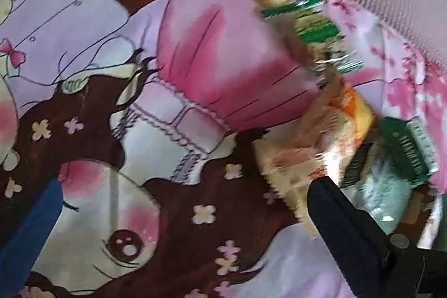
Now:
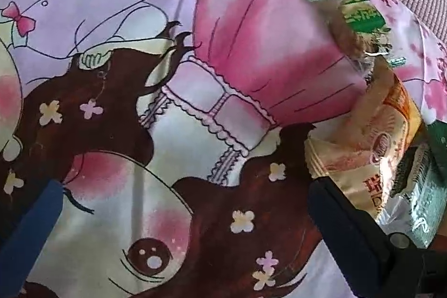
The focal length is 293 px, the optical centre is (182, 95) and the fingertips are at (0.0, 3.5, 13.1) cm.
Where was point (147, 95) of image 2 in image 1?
[119, 112]
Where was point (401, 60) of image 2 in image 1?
[358, 63]
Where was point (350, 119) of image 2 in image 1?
[301, 122]
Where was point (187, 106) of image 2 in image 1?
[152, 119]
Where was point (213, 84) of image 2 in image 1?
[173, 100]
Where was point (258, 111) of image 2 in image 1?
[215, 120]
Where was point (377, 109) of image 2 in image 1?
[323, 110]
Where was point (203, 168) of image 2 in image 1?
[167, 170]
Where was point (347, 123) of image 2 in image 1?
[298, 125]
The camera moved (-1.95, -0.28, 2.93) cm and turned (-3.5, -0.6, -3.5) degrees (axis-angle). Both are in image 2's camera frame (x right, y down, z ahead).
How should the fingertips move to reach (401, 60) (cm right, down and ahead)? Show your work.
Match in image 1: (358, 63)
Lens distortion: too large to triangulate
Estimated depth ≈ 18.3 cm
Right of the camera ≈ 17.3 cm
Down from the camera ≈ -2.8 cm
From the fingertips = (right, down, depth) - fingertips = (17.3, -2.8, 18.3) - (0.0, 3.5, 13.1) = (17.3, -6.3, 5.2) cm
If I closed now, would that point be between the fingertips? no
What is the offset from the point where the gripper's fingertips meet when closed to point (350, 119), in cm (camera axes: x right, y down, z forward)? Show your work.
Match in image 1: (301, 122)
Lens distortion: too large to triangulate
Estimated depth ≈ 14.3 cm
Right of the camera ≈ 9.3 cm
Down from the camera ≈ 1.3 cm
From the fingertips = (right, down, depth) - fingertips = (9.3, 1.3, 14.3) - (0.0, 3.5, 13.1) = (9.3, -2.2, 1.2) cm
If I closed now, would that point be between the fingertips? no
